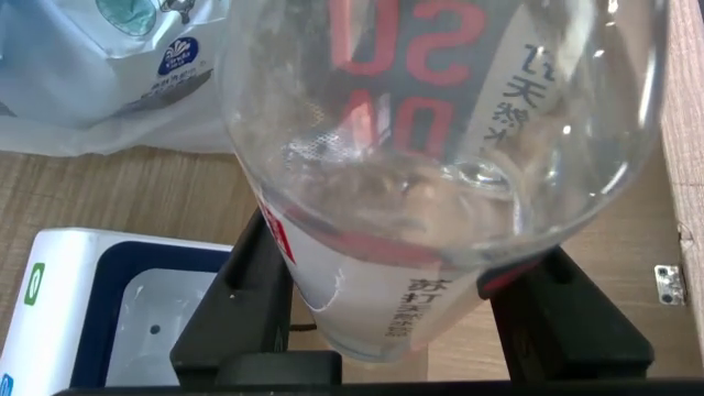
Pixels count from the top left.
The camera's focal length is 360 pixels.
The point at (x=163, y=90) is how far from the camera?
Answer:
159 mm
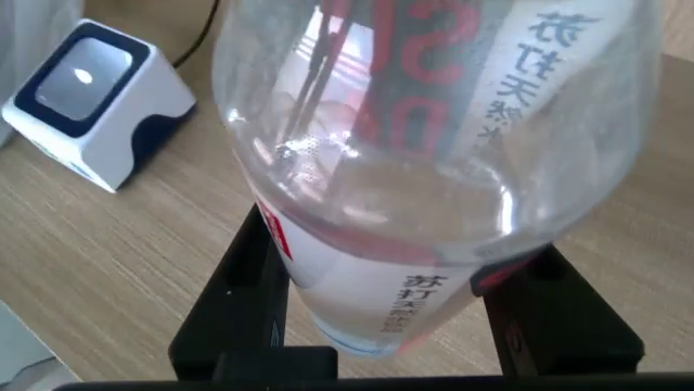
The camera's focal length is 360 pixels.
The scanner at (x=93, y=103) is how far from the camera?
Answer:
274 mm
